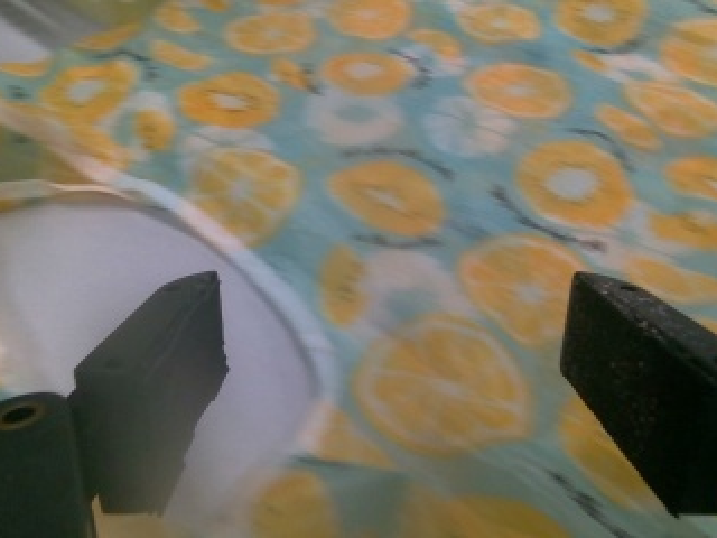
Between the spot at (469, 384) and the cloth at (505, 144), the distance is 4.9 inches.
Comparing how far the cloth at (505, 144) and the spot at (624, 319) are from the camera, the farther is the cloth at (505, 144).
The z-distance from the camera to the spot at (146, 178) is 8.1 inches.
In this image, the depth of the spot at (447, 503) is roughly 4.7 inches.
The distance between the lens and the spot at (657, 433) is 2.9 inches.
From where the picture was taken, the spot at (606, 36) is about 11.0 inches away.
